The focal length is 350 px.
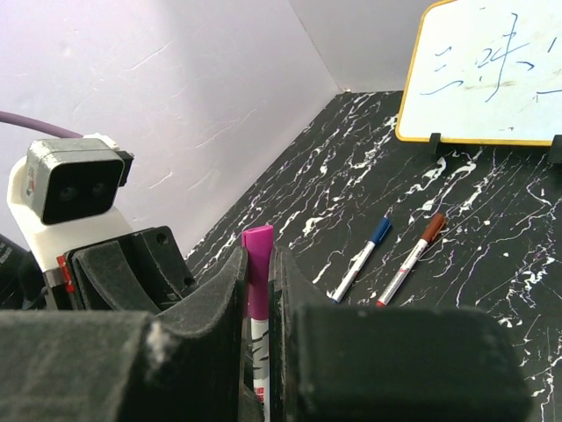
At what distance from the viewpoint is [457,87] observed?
0.475 meters

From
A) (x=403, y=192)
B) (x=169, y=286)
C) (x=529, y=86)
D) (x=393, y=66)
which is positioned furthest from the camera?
(x=393, y=66)

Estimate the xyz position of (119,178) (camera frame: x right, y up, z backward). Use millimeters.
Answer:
(-96, 22, -205)

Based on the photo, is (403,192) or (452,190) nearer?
(452,190)

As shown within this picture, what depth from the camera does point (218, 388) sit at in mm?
62

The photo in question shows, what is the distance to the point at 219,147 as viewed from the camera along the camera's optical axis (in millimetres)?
759

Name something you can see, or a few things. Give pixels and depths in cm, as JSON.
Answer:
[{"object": "red-brown-capped pen", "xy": [410, 259], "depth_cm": 40.5}, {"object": "purple cap", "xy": [258, 282], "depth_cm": 14.7}, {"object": "blue-capped pen", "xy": [360, 258], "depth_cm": 45.0}]

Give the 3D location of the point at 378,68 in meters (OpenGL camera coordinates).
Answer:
(0.205, 0.307, -0.724)

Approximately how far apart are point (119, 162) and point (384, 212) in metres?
0.383

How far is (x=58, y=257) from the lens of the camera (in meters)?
0.180

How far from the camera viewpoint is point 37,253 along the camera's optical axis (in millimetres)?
180

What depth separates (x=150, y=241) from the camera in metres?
0.205

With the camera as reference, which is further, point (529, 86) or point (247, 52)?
point (247, 52)

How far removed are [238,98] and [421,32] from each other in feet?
1.259

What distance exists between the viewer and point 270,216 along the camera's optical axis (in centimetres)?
65.6

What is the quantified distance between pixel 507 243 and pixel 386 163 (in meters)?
0.243

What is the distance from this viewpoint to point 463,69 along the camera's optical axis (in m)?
0.472

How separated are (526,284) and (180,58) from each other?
0.669 metres
